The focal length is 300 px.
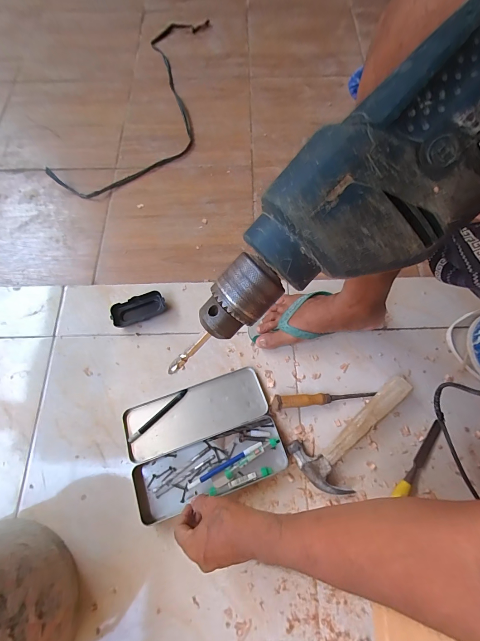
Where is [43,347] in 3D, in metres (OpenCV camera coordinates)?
(-0.410, 0.057, 0.615)

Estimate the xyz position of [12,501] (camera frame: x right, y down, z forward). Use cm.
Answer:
(-39.7, 31.6, 51.6)

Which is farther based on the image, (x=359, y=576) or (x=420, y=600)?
(x=359, y=576)

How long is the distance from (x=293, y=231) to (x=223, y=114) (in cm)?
98.6

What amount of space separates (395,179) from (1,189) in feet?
3.54

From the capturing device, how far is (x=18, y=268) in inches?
29.19

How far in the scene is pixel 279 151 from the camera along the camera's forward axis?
85.7 centimetres

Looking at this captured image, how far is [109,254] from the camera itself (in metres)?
0.75

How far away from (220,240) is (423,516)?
0.66 meters

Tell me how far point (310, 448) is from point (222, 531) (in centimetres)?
22.6

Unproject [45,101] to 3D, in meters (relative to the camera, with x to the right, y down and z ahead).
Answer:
(-0.662, -0.744, 1.002)

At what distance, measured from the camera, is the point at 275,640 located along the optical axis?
444mm

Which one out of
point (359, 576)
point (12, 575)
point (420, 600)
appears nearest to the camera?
point (420, 600)

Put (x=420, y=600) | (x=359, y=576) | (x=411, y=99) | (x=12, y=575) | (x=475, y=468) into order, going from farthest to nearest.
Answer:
1. (x=475, y=468)
2. (x=12, y=575)
3. (x=359, y=576)
4. (x=420, y=600)
5. (x=411, y=99)

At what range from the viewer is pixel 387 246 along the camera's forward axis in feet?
0.44

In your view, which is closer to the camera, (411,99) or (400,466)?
(411,99)

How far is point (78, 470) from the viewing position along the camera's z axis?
526mm

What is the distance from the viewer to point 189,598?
1.510 ft

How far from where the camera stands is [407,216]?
13.0 centimetres

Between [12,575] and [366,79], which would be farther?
[12,575]

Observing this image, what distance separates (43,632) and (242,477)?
1.032ft

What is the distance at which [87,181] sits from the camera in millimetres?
863

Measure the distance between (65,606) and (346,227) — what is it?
618 millimetres
